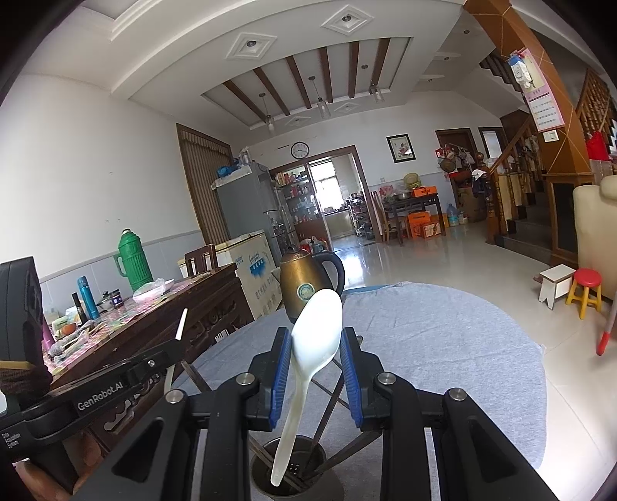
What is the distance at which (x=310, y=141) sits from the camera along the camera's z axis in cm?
411.7

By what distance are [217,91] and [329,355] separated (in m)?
3.145

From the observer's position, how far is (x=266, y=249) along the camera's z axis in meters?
2.641

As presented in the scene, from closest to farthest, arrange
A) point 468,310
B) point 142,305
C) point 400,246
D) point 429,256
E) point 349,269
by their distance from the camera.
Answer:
point 468,310
point 142,305
point 429,256
point 349,269
point 400,246

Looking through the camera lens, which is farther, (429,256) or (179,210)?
(429,256)

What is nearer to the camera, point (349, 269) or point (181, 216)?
point (181, 216)

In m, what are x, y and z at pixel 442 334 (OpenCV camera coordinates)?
(0.274, 0.132, 0.431)

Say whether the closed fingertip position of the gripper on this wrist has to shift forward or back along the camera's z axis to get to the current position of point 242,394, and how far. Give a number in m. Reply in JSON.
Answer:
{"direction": "back", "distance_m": 0.059}

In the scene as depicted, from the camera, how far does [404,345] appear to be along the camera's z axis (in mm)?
446

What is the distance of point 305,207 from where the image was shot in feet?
14.844

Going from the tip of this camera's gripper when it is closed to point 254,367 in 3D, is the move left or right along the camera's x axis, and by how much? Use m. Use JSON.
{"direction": "left", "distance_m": 0.024}

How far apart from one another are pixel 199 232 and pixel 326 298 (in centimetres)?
264.0

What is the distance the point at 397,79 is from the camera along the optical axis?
2.635 m

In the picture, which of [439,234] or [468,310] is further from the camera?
[439,234]

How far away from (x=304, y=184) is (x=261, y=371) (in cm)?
467.5

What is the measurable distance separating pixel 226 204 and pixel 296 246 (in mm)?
1443

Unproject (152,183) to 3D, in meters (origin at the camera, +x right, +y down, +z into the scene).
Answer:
(-1.482, -0.824, 1.725)

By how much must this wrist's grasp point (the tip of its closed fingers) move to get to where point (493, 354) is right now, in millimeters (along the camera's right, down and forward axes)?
(319, 110, 180)

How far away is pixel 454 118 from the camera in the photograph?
138.28 inches

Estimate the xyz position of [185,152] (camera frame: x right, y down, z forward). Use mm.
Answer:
(-1522, -1435, 2277)

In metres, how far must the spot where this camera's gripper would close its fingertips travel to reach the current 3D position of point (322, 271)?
0.585

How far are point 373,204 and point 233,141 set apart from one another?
2.904 meters

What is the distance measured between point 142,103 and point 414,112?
4.607m

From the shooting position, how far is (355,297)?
0.767 meters

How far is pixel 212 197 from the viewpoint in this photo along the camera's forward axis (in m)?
2.796

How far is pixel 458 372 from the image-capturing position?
0.314 metres

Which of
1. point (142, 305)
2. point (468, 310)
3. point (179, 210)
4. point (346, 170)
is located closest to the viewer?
point (468, 310)
